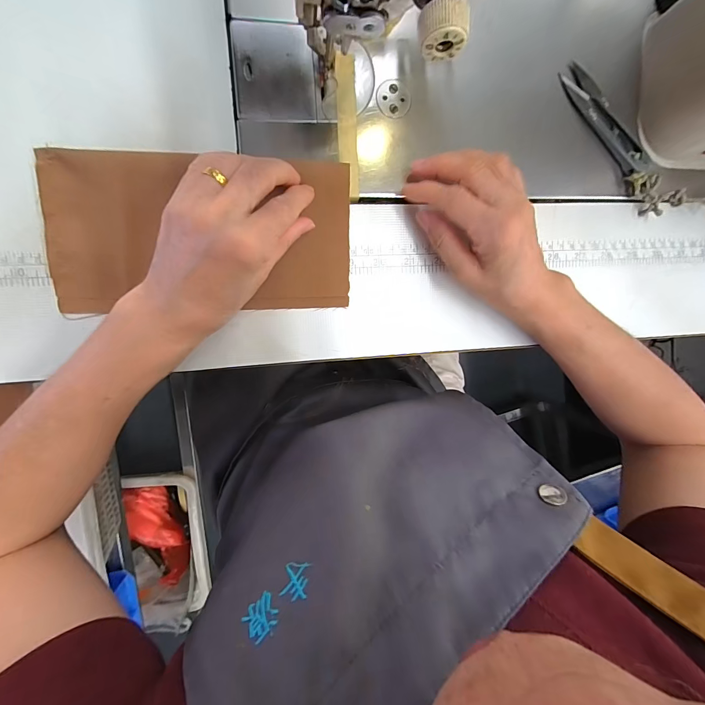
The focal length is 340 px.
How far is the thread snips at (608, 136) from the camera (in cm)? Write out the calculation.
Edges: (561, 72), (643, 186)
Physical span ≈ 11.5 cm
Span in pixels = √((643 − 561)² + (186 − 72)²) = 140 px
Depth = focal length × physical span ÷ span in pixels = 340 × 11.5 ÷ 140 = 27.9 cm
